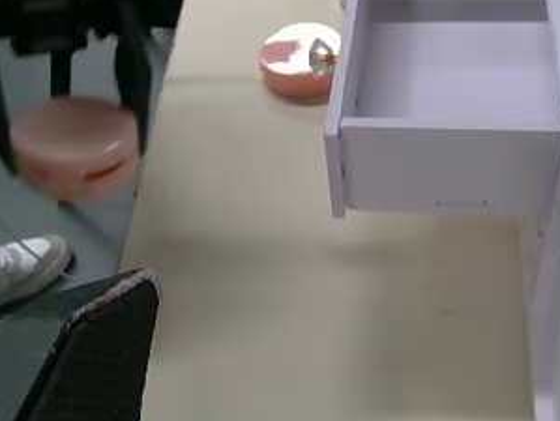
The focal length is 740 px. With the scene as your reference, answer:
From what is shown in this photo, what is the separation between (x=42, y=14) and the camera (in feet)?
1.202

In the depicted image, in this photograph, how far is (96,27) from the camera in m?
0.384

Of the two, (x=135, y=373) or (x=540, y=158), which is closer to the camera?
(x=135, y=373)

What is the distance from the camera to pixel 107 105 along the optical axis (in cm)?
36.9

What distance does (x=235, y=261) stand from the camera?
1.229 feet

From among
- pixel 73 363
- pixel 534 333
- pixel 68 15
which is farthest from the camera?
pixel 68 15

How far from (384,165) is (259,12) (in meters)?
0.280

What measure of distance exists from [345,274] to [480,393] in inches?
3.49

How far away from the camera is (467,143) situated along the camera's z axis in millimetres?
262

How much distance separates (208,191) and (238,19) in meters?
0.165

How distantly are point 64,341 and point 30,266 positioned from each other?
1352 millimetres

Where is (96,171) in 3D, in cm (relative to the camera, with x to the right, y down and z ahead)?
(-8.4, -1.8, 34.6)

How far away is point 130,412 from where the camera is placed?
0.088 meters

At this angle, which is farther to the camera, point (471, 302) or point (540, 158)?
point (471, 302)

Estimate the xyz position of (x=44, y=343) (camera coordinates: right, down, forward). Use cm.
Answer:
(-2.3, 1.3, 7.3)

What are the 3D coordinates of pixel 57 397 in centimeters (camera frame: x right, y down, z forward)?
(-2.1, 1.7, 7.0)

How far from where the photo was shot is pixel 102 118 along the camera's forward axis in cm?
36.0

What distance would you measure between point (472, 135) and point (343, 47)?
0.239 feet

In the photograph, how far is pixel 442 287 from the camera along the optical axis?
0.351m

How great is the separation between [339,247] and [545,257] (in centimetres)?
11.6

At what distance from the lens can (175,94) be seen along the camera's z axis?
18.53 inches

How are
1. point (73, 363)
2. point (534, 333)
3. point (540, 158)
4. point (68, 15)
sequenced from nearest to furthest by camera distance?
point (73, 363) < point (540, 158) < point (534, 333) < point (68, 15)
